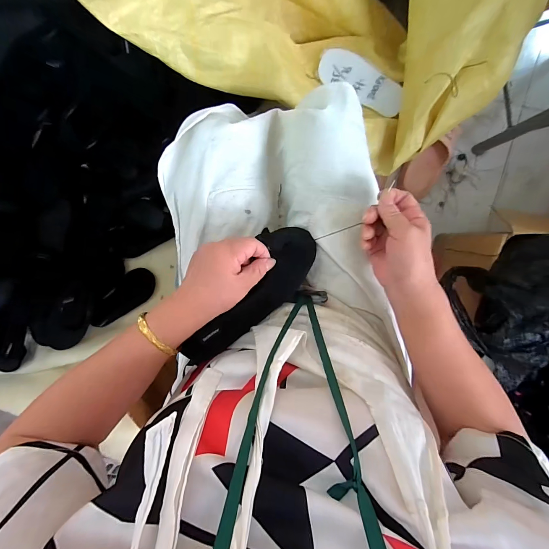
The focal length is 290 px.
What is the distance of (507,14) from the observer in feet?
1.498

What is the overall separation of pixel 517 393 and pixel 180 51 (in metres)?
0.950

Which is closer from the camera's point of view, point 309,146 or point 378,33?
point 309,146

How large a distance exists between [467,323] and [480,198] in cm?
44.9

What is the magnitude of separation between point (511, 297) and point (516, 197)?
0.465 metres

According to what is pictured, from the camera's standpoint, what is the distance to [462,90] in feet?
1.722

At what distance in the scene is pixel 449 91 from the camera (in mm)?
531

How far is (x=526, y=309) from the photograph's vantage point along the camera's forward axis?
1.622 feet

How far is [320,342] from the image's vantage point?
31.9 centimetres

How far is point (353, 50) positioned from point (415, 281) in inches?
22.02

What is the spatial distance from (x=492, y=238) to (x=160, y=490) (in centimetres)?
68.2

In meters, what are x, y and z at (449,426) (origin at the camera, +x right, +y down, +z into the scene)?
(0.199, 0.173, 0.335)

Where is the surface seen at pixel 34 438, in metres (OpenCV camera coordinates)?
(-0.219, 0.150, 0.268)

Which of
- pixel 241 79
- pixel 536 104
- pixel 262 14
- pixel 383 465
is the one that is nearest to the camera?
pixel 383 465

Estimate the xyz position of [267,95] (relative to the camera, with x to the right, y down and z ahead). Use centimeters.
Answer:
(-1.2, -33.9, 55.6)

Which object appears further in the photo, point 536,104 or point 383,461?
point 536,104

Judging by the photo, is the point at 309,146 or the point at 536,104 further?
the point at 536,104

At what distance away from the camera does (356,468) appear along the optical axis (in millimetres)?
197

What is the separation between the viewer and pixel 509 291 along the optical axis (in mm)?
510

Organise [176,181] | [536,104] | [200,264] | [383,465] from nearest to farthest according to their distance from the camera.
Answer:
[383,465] → [200,264] → [176,181] → [536,104]

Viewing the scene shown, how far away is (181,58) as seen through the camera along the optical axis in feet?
1.778

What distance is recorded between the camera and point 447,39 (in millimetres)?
492

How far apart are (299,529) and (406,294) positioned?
0.249m
